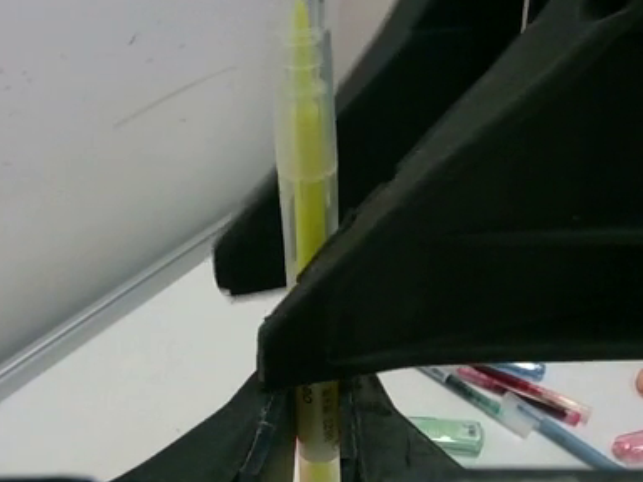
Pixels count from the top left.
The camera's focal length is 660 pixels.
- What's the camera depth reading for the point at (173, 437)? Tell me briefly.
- Estimated at 50.1 centimeters.
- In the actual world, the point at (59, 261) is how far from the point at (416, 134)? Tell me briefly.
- Approximately 53.8 centimeters.
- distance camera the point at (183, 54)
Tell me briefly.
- Somewhere near 65.3 centimeters.
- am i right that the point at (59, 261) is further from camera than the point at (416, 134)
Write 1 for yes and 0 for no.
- 1
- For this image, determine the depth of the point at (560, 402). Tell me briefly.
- 54.3 centimeters.
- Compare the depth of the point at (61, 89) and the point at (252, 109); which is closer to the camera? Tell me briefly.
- The closer one is the point at (61, 89).
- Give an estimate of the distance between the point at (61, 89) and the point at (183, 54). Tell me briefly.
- 13.9 centimeters
